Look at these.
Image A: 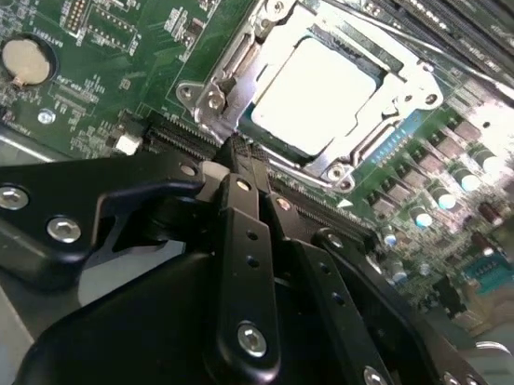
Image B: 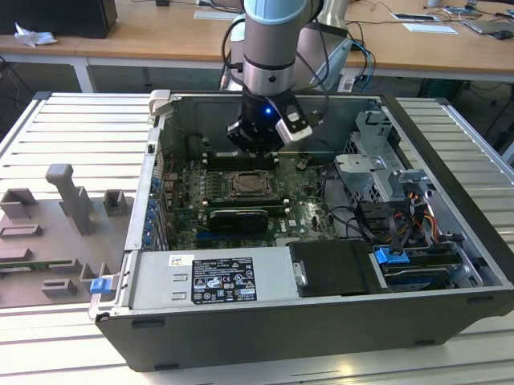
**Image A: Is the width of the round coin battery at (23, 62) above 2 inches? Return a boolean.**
false

